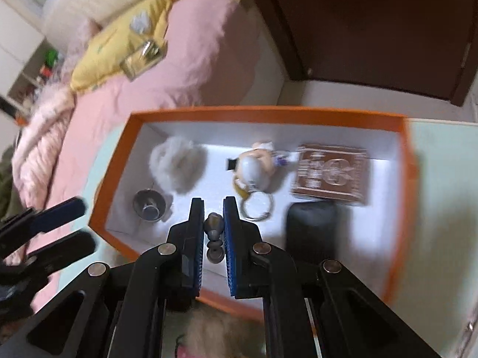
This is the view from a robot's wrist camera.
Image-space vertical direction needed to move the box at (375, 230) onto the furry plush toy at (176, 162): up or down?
up
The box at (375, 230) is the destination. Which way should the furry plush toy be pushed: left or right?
right
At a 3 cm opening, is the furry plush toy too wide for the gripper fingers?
yep
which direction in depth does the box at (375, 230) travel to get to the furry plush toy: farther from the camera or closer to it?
farther
